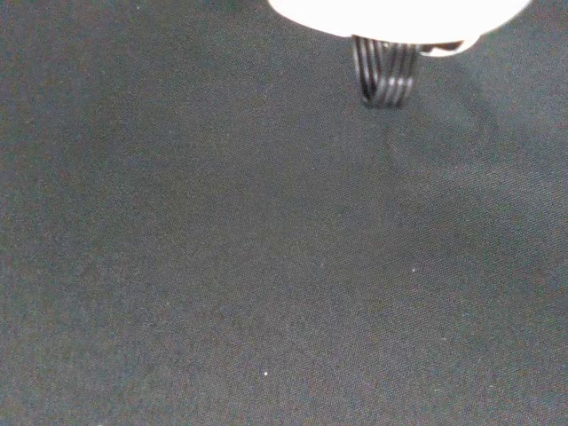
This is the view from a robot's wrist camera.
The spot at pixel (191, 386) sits 21 cm from the camera.
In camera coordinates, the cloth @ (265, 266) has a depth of 22 cm.
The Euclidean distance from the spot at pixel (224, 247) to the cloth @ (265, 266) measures 2 cm.
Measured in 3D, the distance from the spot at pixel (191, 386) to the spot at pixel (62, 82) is 14 cm.
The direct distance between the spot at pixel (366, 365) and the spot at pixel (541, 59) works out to 14 cm.
